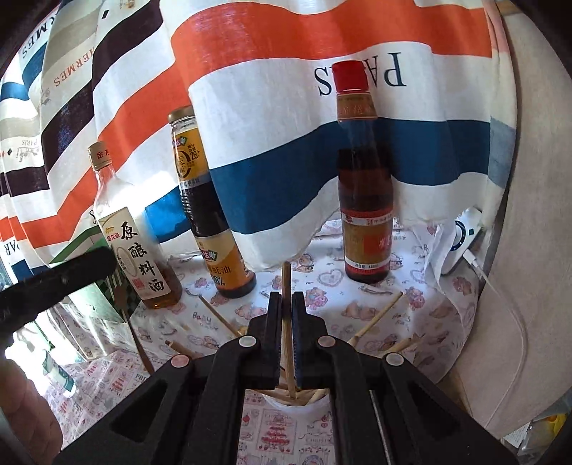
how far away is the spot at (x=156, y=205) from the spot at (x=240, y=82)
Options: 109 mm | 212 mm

212 mm

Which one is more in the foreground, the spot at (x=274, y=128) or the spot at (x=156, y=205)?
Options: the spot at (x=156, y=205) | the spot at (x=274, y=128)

the spot at (x=274, y=128)

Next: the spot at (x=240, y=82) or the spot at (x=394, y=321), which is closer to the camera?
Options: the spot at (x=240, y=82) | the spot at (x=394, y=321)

the spot at (x=240, y=82)

